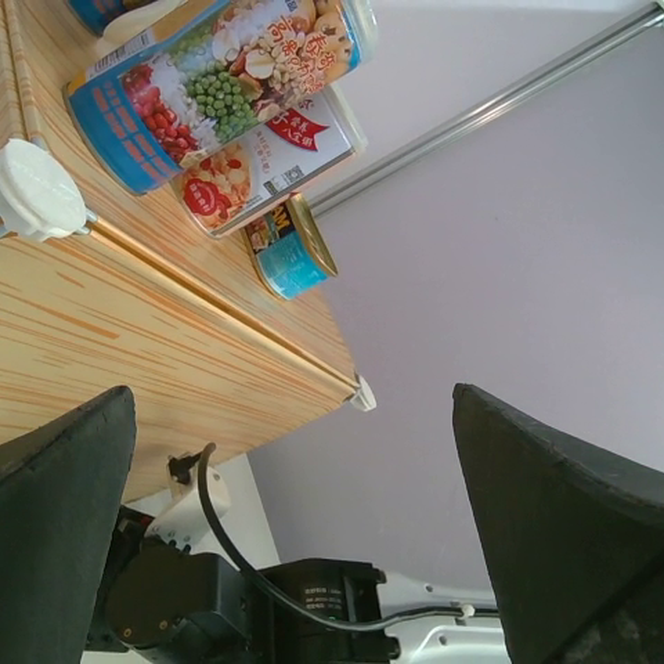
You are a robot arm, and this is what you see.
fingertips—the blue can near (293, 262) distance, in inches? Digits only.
11.1
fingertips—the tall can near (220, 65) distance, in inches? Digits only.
6.7
